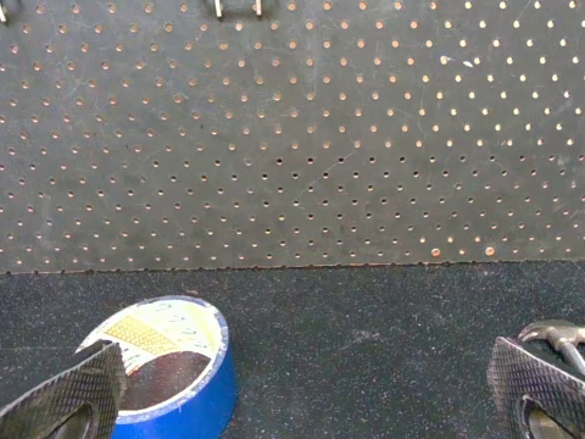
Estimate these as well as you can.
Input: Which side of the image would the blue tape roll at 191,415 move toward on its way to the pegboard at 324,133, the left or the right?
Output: right
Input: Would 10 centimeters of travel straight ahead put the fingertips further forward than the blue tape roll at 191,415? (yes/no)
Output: yes
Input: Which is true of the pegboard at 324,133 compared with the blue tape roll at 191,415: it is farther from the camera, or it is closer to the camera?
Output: farther
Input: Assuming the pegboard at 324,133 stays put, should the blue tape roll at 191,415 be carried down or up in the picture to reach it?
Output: up
